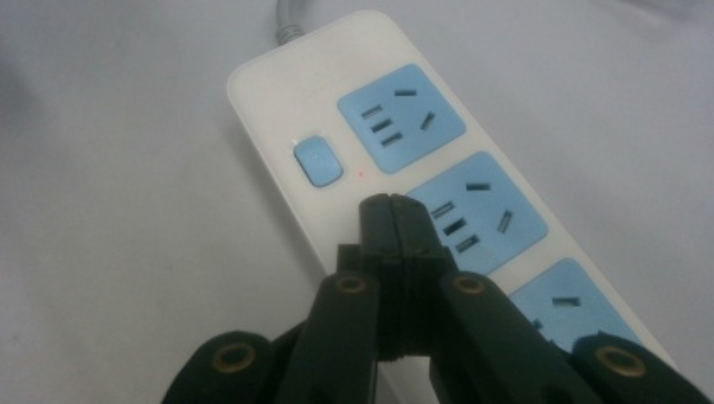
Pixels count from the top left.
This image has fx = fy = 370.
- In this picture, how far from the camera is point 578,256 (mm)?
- around 110 millimetres
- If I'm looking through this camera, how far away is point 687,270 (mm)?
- around 139 millimetres
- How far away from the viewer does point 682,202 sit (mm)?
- around 148 millimetres
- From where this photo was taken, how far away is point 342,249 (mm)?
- around 87 millimetres
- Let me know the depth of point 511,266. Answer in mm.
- around 109 millimetres
